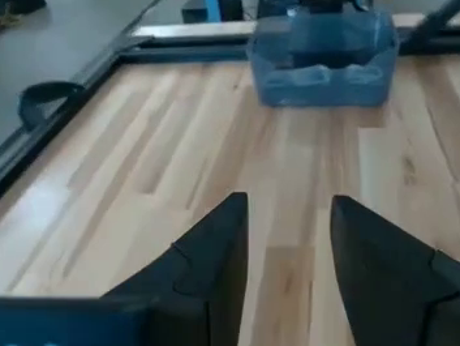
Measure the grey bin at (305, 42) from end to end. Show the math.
True size ≈ 18.7 cm
Endpoints: (249, 59), (395, 59)
Size in pixels = 395 - 249 = 146 px
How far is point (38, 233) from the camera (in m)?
0.44
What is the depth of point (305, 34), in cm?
67.6
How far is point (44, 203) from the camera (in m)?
0.48
